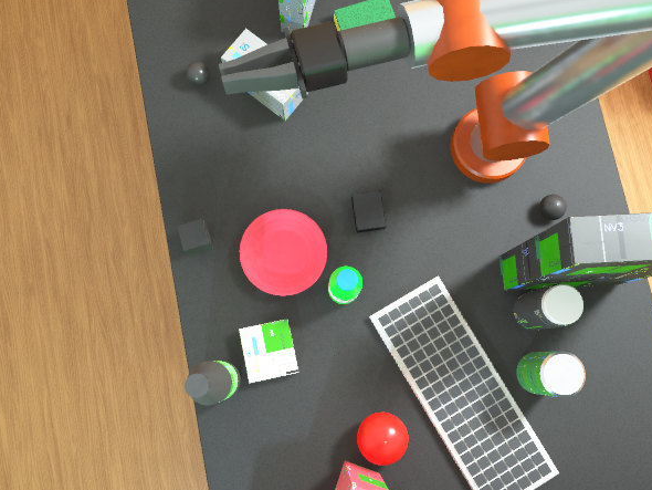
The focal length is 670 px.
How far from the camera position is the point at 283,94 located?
1069 millimetres

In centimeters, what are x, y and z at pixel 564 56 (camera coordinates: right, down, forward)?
(29.5, -23.3, 83.5)

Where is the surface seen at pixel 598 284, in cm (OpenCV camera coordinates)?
(44.1, 6.4, 108.5)

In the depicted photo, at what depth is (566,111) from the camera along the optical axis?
34.66 inches

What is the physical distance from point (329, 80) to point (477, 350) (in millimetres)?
520

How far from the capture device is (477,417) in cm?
105.0

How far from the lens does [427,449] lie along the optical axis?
1054 millimetres

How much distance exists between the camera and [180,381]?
5.465 ft

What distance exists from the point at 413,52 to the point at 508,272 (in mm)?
434

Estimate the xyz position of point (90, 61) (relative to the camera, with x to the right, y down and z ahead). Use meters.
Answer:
(-0.627, -0.488, 1.802)

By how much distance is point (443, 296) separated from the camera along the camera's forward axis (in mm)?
1078

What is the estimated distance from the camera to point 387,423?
99.7 cm

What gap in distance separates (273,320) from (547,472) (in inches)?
19.23

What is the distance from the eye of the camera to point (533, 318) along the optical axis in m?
1.00

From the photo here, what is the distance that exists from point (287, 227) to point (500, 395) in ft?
1.41

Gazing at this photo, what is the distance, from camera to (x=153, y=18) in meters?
1.17
